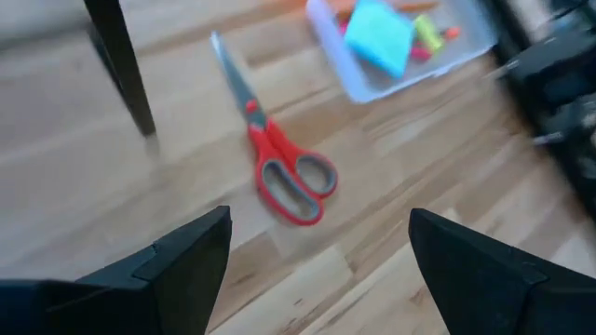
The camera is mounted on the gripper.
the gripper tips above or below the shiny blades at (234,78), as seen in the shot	below
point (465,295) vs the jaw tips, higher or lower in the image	lower
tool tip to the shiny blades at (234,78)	21 cm
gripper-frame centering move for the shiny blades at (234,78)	7 cm left, 4 cm up
